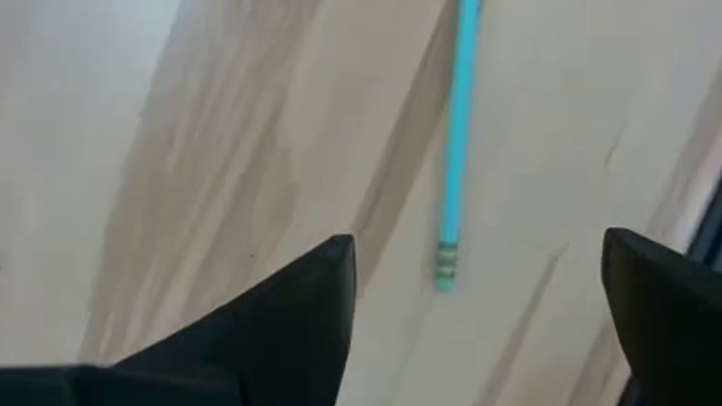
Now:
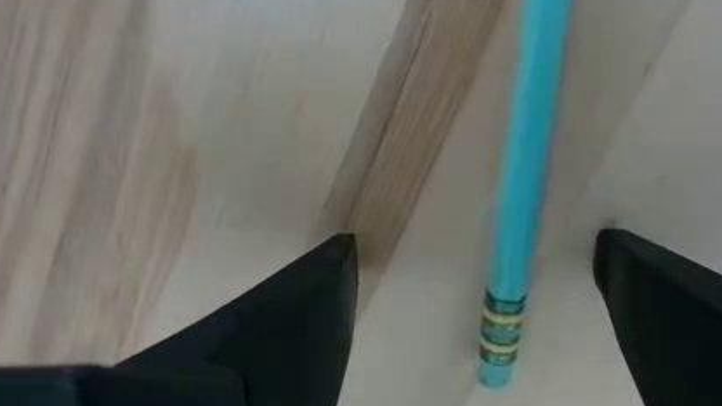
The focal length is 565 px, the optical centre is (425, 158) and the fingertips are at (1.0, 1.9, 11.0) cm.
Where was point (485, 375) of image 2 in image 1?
[438, 286]
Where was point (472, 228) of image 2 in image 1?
[430, 209]
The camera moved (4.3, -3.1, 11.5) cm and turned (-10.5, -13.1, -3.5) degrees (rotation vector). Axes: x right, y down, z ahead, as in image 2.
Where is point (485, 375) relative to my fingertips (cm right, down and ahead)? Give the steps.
Match in image 1: (438, 286)
Lens distortion: small
Without the rotation = (438, 286) rotated by (10.5, 13.1, 3.5) degrees = (564, 187)
Disparity in y = 187 - 375 = -188 px
Pixels from centre = 187 - 158 = 29 px
Depth = (focal length × move down - pixels from centre × move ahead) / disparity = (565 × (-3.1) - 29 × 11.5) / (-188) = (-1751.5 - 333.5) / (-188) = -2085 / (-188) = 11.1 cm
Right of the camera = (x - centre x) × depth / focal length = (485 - 425) × 11.1 / 565 = 1.2 cm
Down from the camera = (y - centre y) × depth / focal length = (375 - 158) × 11.1 / 565 = 4.3 cm
From the fingertips = (right, down, depth) - fingertips = (1.2, 4.3, 11.1) - (1.0, 1.9, 11.0) = (0.2, 2.4, 0.1) cm
Would closing now pinch that exact spot? no
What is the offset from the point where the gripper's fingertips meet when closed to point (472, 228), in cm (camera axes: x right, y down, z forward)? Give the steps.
Match in image 1: (430, 209)
Lens distortion: small
Without the rotation = (430, 209) rotated by (10.5, 13.1, 3.5) degrees = (562, 109)
Disparity in y = 109 - 228 = -119 px
Pixels from centre = 109 - 158 = -49 px
Depth = (focal length × move down - pixels from centre × move ahead) / disparity = (565 × (-3.1) - (-49) × 11.5) / (-119) = (-1751.5 - (-563.5)) / (-119) = -1188 / (-119) = 10.0 cm
Right of the camera = (x - centre x) × depth / focal length = (472 - 425) × 10.0 / 565 = 0.8 cm
Down from the camera = (y - centre y) × depth / focal length = (228 - 158) × 10.0 / 565 = 1.2 cm
From the fingertips = (right, down, depth) - fingertips = (0.8, 1.2, 10.0) - (1.0, 1.9, 11.0) = (-0.2, -0.7, -1.0) cm
Would closing now pinch that exact spot? yes
